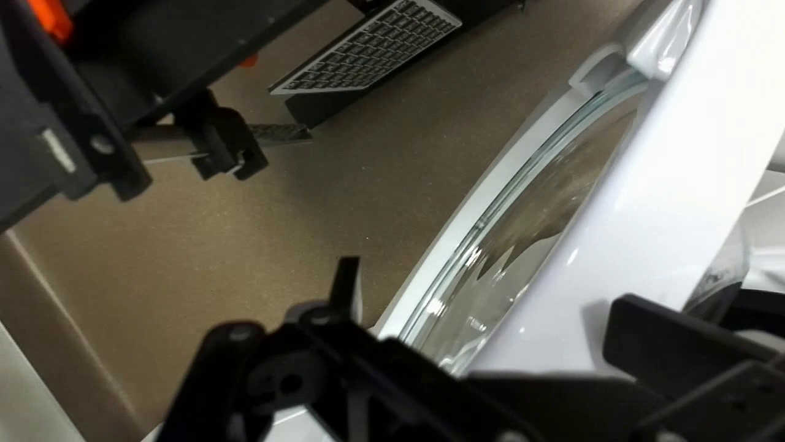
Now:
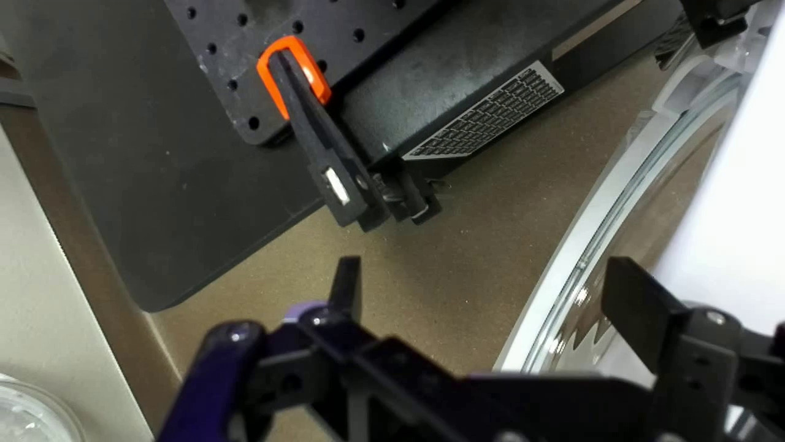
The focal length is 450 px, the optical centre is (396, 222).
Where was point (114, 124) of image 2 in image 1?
out of view
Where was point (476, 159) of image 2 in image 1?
[377, 93]
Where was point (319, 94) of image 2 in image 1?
[49, 27]
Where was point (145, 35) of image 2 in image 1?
out of view
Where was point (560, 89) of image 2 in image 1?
[457, 22]
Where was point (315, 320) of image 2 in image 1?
on the gripper
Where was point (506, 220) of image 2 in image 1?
[407, 157]
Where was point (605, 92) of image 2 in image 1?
[508, 26]
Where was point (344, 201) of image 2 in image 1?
[70, 169]
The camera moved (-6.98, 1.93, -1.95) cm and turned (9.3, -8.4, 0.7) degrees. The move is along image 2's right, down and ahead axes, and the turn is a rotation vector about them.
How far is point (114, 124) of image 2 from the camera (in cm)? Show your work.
In image 1: out of view, so can't triangulate
Depth ~ 29.6 cm
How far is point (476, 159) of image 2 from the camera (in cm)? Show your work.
In image 1: (377, 93)
Lens distortion: small
Corrected for the turn = (377, 93) rotated by (-9.3, 8.4, -0.7) degrees = (442, 169)
Shift in x = 442 - 476 = -34 px
Pixels from centre = 442 - 396 = 46 px
Depth = (focal length * move right - pixels from centre * move ahead) / shift = (450 * (-6.98) - 46 * (-1.95)) / (-34) = (-3141 - (-89.7)) / (-34) = -3051.3 / (-34) = 89.7 cm
